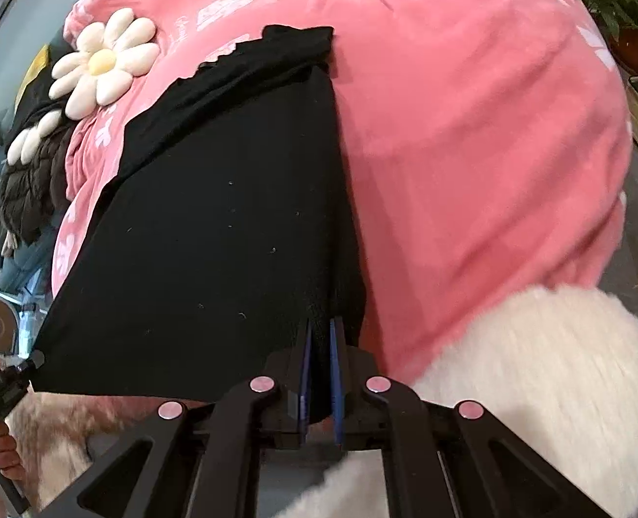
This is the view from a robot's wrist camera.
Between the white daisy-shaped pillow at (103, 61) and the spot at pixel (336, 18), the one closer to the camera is the spot at pixel (336, 18).
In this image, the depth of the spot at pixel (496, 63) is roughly 22.9 cm.
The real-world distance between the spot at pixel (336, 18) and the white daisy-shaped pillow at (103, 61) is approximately 102.1 cm.
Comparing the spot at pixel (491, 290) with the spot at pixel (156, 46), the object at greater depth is the spot at pixel (156, 46).
